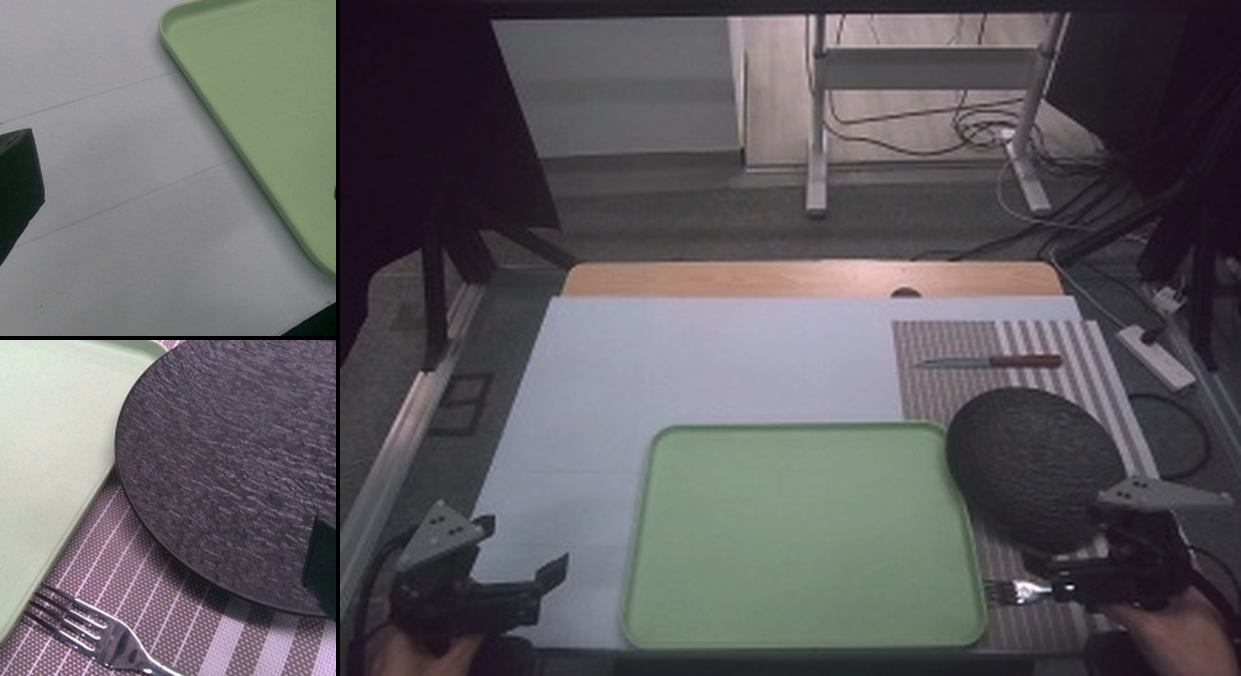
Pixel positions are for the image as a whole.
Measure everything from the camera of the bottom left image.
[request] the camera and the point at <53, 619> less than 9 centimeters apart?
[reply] no
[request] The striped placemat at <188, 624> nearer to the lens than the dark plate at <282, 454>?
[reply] yes
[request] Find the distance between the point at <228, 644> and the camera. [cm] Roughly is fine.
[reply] about 17 centimeters
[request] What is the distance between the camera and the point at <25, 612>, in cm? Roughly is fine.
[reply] about 17 centimeters
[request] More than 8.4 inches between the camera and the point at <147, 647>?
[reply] no
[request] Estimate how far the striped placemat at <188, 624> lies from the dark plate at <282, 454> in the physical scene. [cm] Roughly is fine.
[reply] about 12 centimeters
